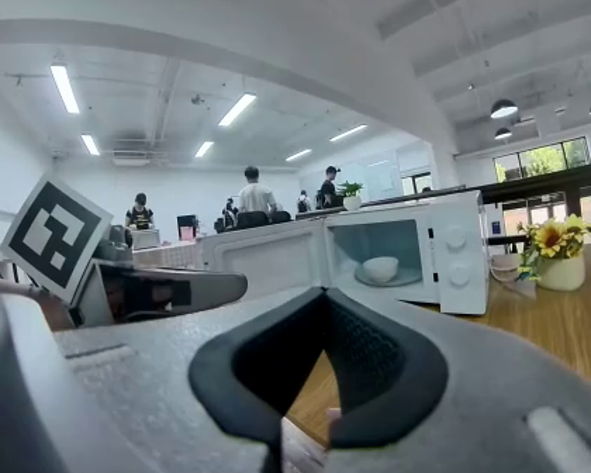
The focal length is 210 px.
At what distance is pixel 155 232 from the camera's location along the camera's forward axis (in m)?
2.94

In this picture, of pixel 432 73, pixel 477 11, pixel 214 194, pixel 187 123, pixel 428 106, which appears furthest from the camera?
pixel 214 194

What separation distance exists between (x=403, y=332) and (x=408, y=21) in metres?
3.88

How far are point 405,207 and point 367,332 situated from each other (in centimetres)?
44.4

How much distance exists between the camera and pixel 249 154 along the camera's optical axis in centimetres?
528.3

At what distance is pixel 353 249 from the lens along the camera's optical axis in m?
0.78

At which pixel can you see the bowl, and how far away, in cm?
(377,270), 56.8 cm

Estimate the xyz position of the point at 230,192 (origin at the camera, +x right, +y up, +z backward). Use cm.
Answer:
(-173.7, 111.0, -546.8)

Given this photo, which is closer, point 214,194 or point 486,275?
point 486,275

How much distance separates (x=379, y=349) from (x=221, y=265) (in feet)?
1.51

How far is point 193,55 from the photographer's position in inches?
42.18

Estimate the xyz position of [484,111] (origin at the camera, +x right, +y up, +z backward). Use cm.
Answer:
(489.3, 299.3, -351.7)

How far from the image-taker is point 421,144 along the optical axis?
418.4cm

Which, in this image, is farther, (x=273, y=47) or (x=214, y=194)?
(x=214, y=194)

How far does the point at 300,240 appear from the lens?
24.53 inches

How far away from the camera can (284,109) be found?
3.91 metres

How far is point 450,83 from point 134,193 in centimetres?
754.7

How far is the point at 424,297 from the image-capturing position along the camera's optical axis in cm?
46.0
